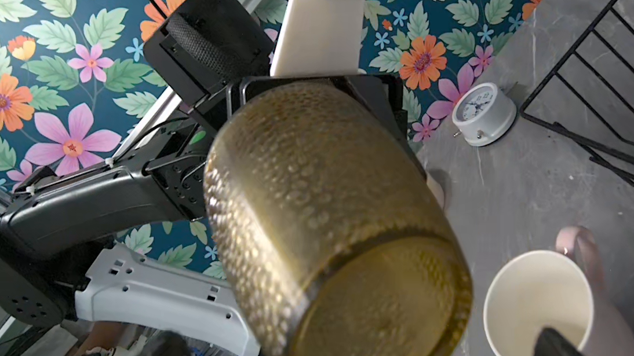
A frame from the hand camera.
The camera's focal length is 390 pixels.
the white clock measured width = 78 mm
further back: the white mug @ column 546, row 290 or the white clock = the white clock
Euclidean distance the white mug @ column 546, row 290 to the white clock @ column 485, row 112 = 283 mm
